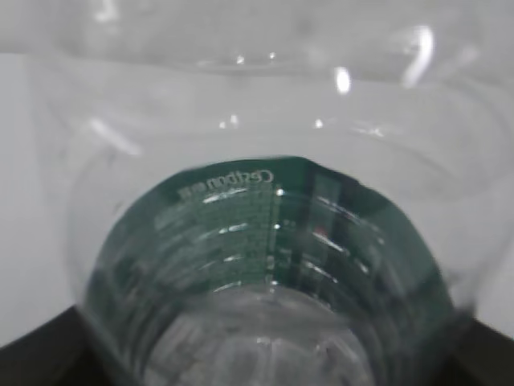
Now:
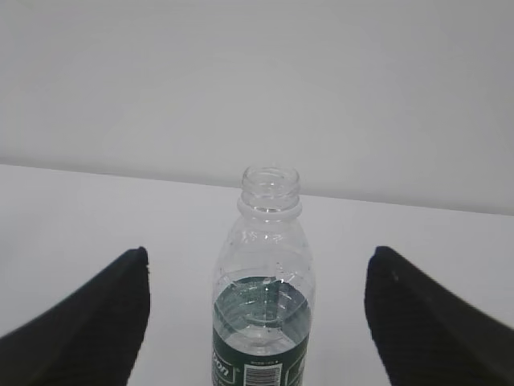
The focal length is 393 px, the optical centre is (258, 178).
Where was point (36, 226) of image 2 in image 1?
out of view
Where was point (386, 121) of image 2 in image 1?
out of view
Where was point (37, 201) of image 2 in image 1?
out of view
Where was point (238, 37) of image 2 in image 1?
out of view
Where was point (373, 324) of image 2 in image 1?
on the gripper
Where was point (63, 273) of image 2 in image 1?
out of view
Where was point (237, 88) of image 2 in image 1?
out of view
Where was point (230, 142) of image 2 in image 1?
out of view
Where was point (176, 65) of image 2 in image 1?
out of view
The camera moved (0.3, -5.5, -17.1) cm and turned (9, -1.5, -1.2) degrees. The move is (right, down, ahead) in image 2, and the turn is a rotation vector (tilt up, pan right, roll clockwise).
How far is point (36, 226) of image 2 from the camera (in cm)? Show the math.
Match in image 1: out of view, so can't triangulate
Estimated depth ≈ 44.6 cm
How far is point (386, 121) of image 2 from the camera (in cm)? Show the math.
Match in image 1: out of view, so can't triangulate
Estimated depth ≈ 49.1 cm
